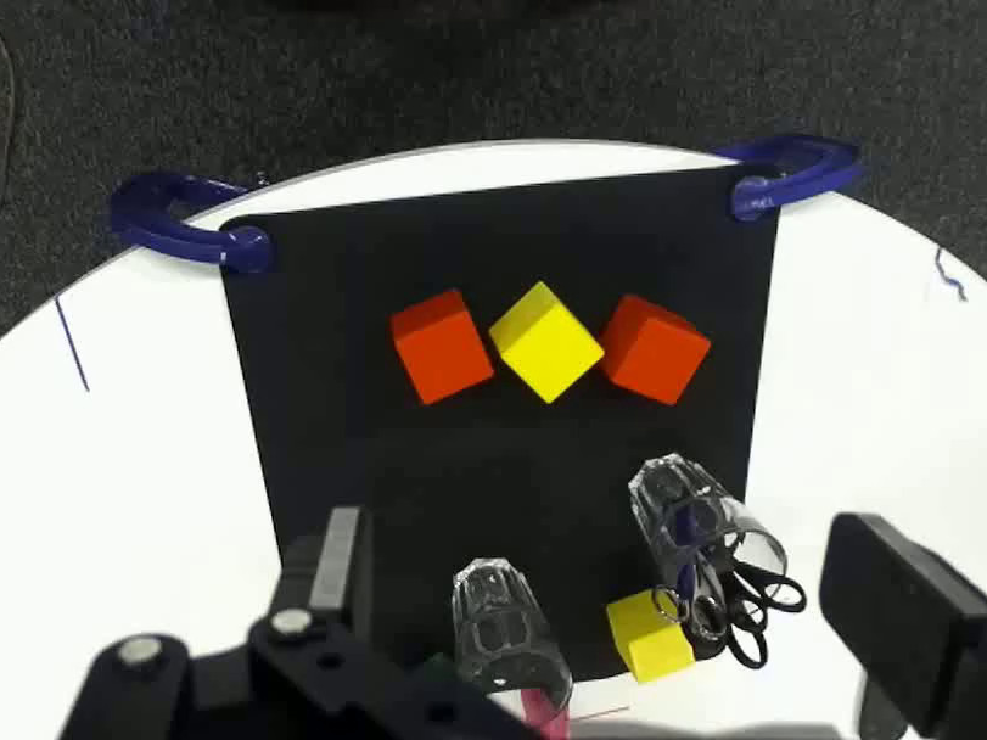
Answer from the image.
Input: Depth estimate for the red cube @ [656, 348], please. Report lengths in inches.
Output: 21.2 inches
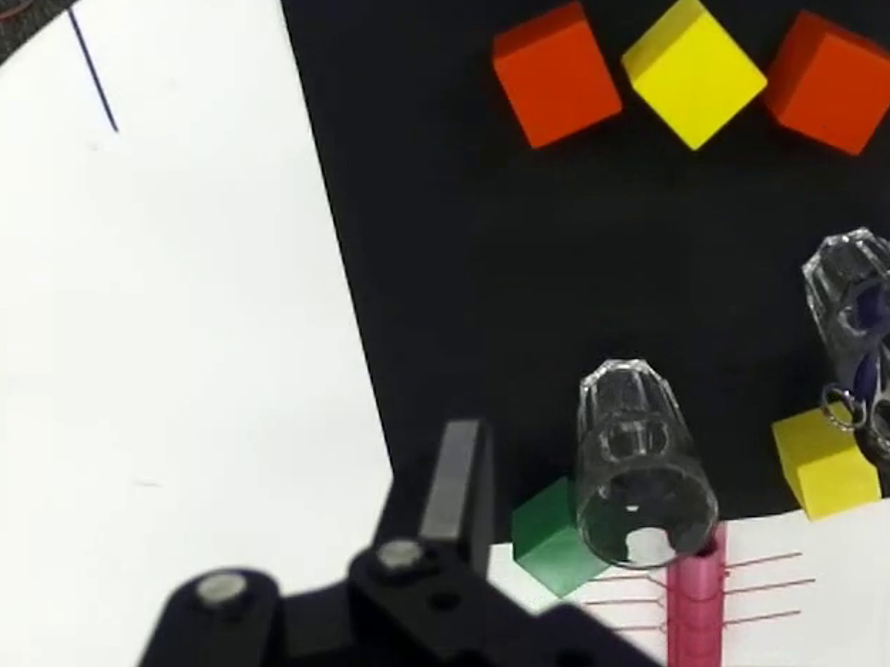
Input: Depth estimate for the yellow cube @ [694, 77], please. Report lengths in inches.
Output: 18.8 inches
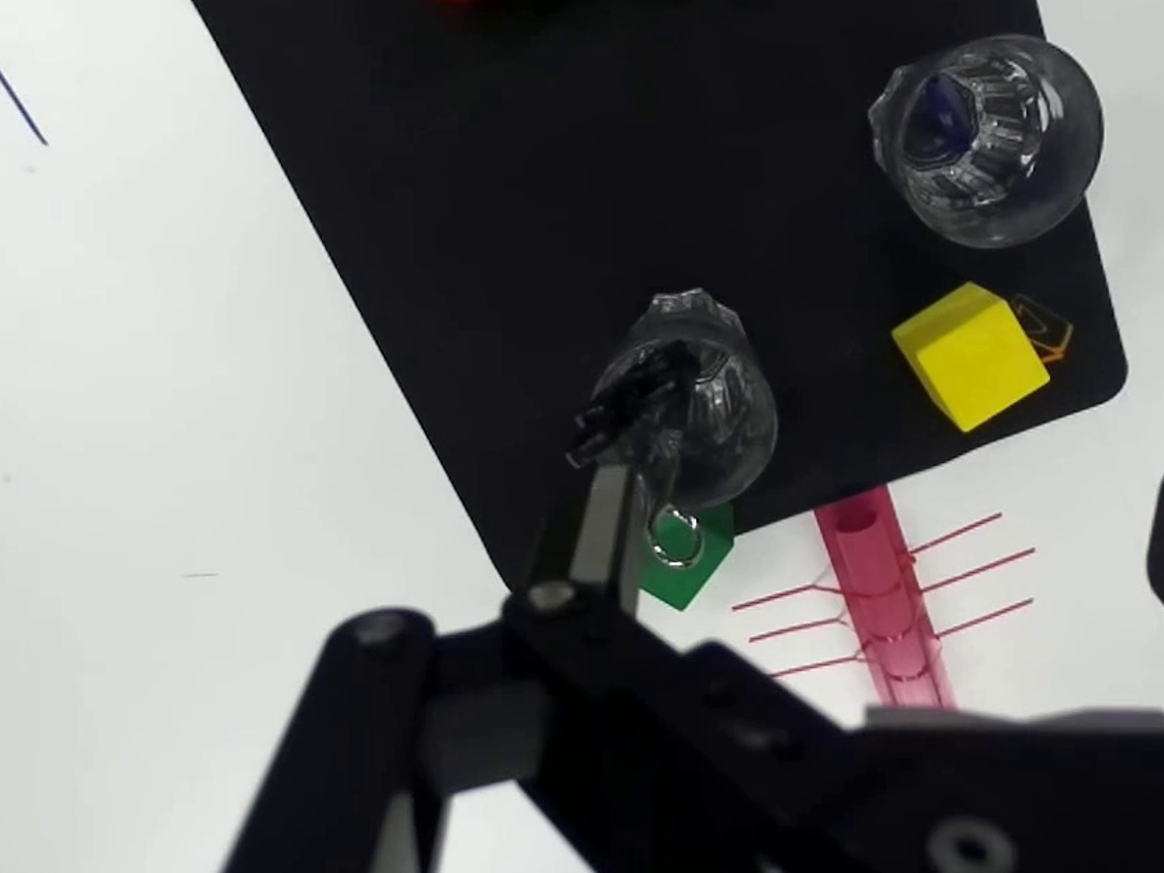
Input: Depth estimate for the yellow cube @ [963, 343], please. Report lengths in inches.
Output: 17.7 inches
